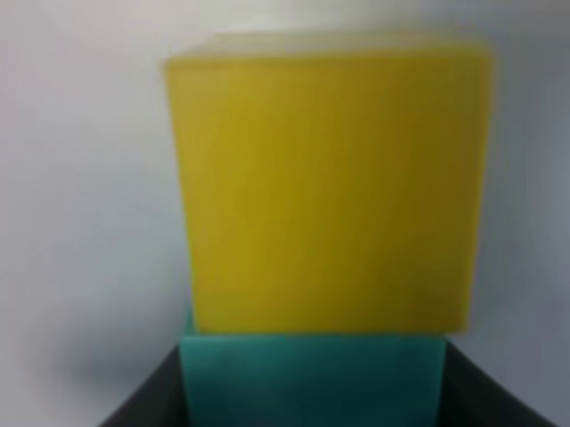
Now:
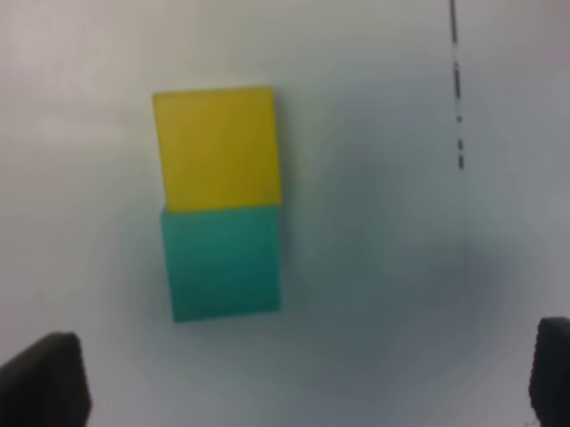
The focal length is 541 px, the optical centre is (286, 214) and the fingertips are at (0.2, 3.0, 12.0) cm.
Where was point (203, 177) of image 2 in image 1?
[278, 260]
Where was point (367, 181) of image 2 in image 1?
out of view
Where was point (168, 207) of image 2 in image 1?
[196, 316]
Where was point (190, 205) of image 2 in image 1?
[242, 314]
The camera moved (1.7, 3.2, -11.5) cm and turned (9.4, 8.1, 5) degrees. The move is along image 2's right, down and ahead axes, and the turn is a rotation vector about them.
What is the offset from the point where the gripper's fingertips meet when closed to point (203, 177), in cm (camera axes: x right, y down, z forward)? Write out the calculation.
In image 1: (278, 260)
Lens distortion: small
Without the rotation = (278, 260) rotated by (-9.4, -8.1, -5) degrees = (208, 357)
Parallax in y = 357 − 177 = 180 px
Pixels from centre = 357 − 214 = 143 px
Depth = (focal length × move down − pixels from centre × move ahead) / parallax = (541 × 3.2 − 143 × (-11.5)) / 180 = (1731.2 − (-1644.5)) / 180 = 3375.7 / 180 = 18.8 cm
Right of the camera = (x − centre x) × depth / focal length = (203 − 286) × 18.8 / 541 = -2.9 cm
Down from the camera = (y − centre y) × depth / focal length = (177 − 214) × 18.8 / 541 = -1.3 cm
From the fingertips = (right, down, depth) − fingertips = (-2.9, -1.3, 18.8) − (0.2, 3.0, 12.0) = (-3.1, -4.3, 6.8) cm
If I closed now, would that point be between the fingertips? no
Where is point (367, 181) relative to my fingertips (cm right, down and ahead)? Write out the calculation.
In image 1: out of view, so can't triangulate
Depth by eye ≈ 23.6 cm
Right of the camera = (x − centre x) × depth / focal length = (367 − 286) × 23.6 / 541 = 3.5 cm
Down from the camera = (y − centre y) × depth / focal length = (181 − 214) × 23.6 / 541 = -1.4 cm
From the fingertips = (right, down, depth) − fingertips = (3.5, -1.4, 23.6) − (0.2, 3.0, 12.0) = (3.3, -4.4, 11.6) cm
If I closed now, would that point be between the fingertips? no
